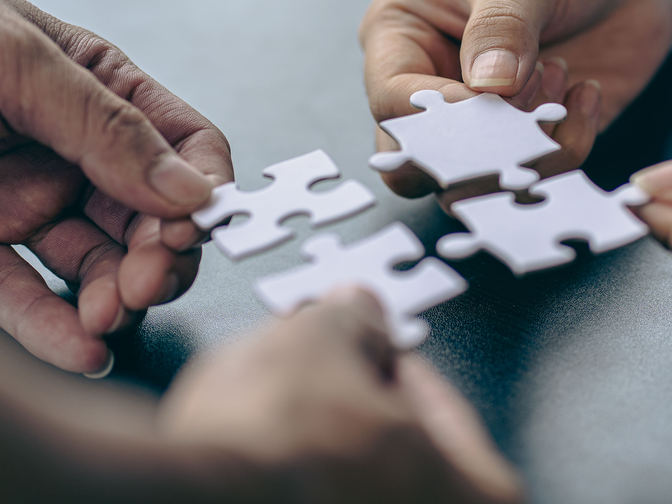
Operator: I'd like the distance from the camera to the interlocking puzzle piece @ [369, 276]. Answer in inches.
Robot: 11.0 in
